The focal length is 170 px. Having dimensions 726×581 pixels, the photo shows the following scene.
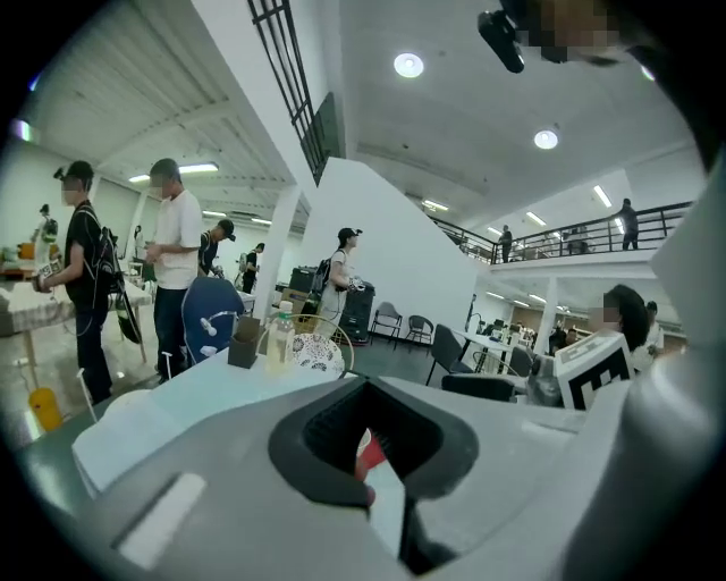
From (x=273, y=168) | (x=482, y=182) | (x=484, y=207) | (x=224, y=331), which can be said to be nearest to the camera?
(x=224, y=331)

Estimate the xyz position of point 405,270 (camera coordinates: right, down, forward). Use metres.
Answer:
(0.798, -0.430, 3.282)

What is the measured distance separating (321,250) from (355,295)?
1.21 metres

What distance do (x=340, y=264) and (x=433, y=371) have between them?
197.6cm

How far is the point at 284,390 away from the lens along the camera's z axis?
1.422 ft

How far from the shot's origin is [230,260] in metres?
4.42

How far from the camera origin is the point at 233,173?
245.9 cm

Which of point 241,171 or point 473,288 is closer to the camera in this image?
point 241,171

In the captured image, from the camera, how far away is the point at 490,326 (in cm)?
542.6

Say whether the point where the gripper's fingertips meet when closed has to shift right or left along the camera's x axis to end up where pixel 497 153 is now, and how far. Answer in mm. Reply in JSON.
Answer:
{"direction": "right", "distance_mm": 3613}

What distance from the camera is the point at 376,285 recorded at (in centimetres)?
323.6

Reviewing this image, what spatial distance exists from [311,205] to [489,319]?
263.43 inches

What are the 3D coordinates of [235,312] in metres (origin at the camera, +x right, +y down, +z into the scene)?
(-0.763, 0.118, 0.868)

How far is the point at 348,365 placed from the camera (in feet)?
6.49

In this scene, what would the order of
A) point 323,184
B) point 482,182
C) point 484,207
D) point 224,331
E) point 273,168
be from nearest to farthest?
point 224,331, point 273,168, point 323,184, point 482,182, point 484,207

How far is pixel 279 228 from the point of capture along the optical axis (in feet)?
7.80

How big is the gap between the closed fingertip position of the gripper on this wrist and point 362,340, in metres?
2.70

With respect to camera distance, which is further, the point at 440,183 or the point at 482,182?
the point at 440,183

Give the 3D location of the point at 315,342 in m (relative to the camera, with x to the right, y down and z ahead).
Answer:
(-0.301, 0.306, 1.011)

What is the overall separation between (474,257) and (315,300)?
5.21m

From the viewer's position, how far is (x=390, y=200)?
3220mm

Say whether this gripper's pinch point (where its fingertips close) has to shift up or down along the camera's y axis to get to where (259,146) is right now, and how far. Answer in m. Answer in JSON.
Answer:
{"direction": "up", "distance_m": 1.793}

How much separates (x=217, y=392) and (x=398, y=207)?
12.109ft

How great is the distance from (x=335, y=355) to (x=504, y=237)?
6492 millimetres

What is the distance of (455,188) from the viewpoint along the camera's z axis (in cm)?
516.4

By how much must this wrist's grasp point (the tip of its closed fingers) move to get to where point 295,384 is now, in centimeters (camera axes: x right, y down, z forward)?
(-22.5, 23.4, 36.9)

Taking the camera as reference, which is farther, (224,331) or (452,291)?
(452,291)
